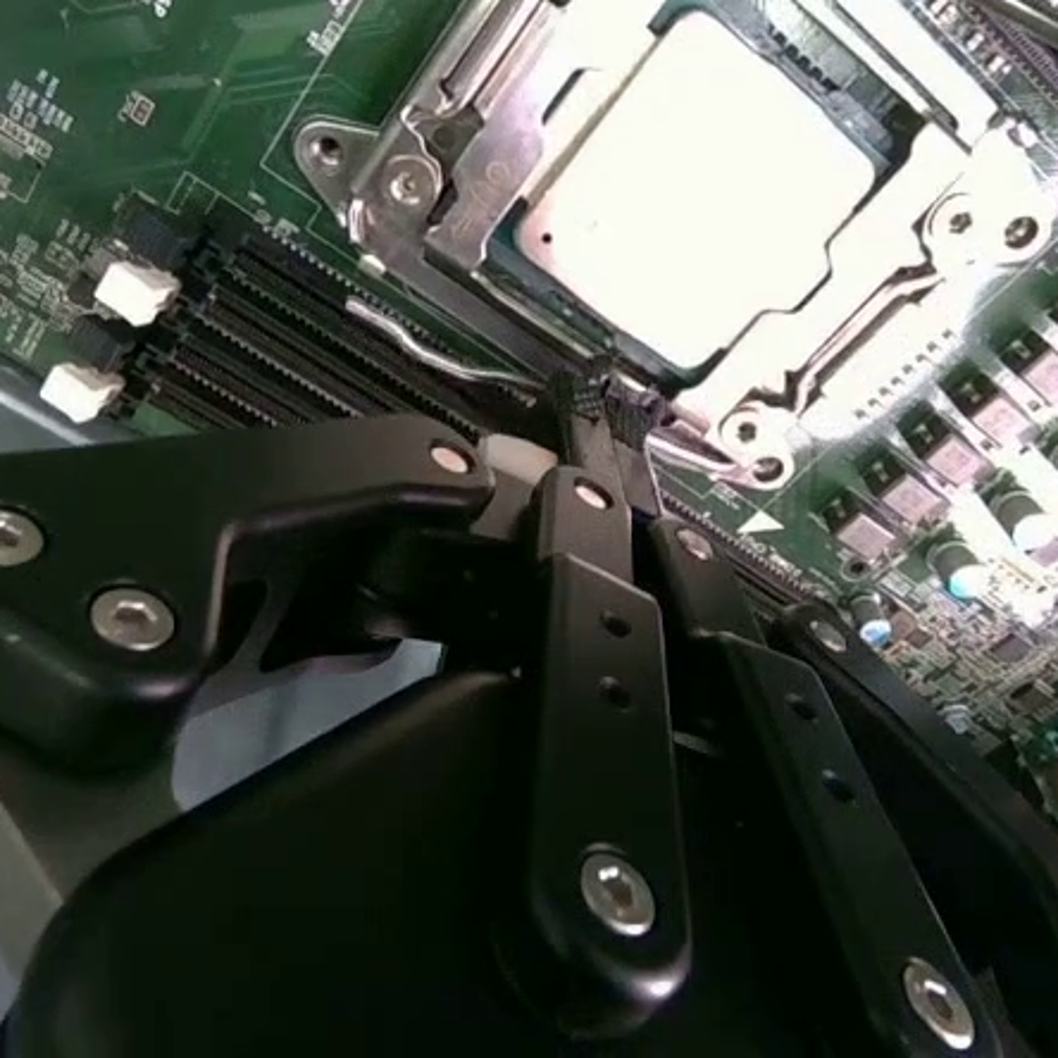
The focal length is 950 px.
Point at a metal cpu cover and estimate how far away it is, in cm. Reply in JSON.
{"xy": [673, 225], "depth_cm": 14.1}
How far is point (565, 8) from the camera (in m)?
0.125
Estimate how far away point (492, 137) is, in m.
0.134
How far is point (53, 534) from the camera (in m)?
0.076
